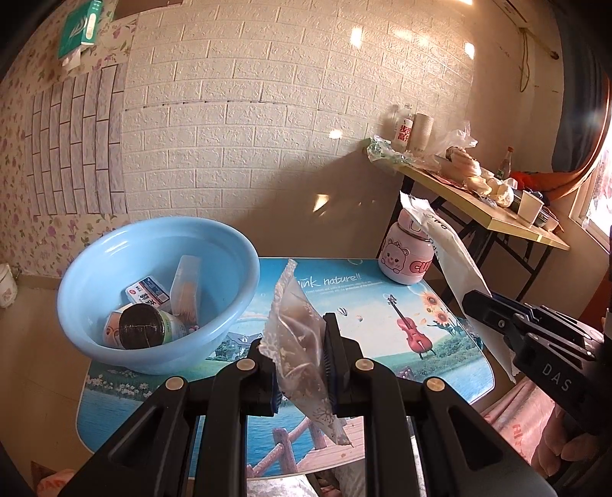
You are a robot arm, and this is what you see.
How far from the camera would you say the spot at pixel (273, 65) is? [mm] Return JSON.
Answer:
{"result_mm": 556}
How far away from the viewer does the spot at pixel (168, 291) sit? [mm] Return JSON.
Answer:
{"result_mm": 283}
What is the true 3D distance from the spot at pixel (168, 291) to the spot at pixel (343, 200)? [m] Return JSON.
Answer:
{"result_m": 0.761}
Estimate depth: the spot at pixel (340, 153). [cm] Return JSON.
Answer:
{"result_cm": 79.0}
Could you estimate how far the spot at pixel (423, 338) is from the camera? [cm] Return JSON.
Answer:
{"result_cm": 32.3}
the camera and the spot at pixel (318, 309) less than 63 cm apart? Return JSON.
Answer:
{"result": true}
